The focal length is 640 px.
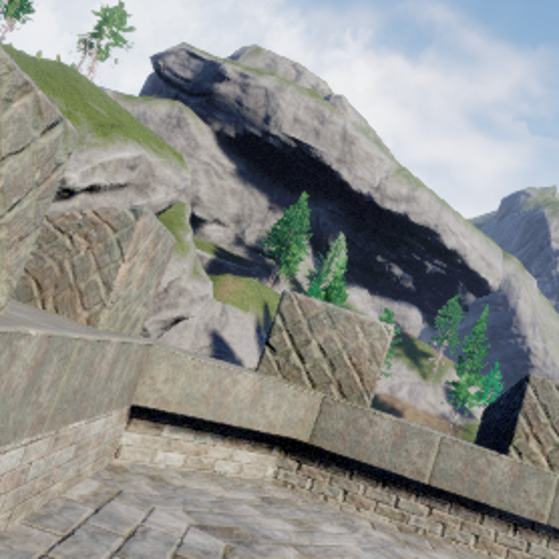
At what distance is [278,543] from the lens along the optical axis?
482 centimetres

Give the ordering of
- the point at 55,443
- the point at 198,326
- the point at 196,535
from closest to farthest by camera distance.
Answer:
the point at 55,443 → the point at 196,535 → the point at 198,326

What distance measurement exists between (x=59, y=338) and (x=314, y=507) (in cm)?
404

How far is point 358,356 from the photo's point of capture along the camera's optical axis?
7.36 metres

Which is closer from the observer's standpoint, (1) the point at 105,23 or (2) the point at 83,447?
(2) the point at 83,447

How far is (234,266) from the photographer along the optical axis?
8035cm

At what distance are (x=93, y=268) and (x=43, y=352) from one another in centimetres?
192

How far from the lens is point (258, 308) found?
7133cm

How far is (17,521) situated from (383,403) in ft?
251

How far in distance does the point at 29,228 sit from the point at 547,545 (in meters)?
6.33

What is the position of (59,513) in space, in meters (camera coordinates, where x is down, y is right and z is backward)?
(1.37, -1.28, -3.94)

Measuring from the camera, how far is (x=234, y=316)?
66932mm

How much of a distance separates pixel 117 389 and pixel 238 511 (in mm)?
1508

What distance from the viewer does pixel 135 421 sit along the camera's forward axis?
5.71m

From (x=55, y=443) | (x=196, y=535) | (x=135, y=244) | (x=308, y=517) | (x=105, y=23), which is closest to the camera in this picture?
(x=55, y=443)

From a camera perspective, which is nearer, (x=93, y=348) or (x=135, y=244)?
(x=93, y=348)

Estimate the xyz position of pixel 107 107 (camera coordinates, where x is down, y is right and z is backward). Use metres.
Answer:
(-13.18, -12.92, -49.56)

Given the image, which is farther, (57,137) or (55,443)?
(55,443)

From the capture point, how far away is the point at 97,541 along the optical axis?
3683 mm

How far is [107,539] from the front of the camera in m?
3.77

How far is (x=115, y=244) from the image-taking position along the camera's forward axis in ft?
16.2

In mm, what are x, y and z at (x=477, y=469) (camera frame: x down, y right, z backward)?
(2030, 2145, -6850)

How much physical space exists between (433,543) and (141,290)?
12.8 feet
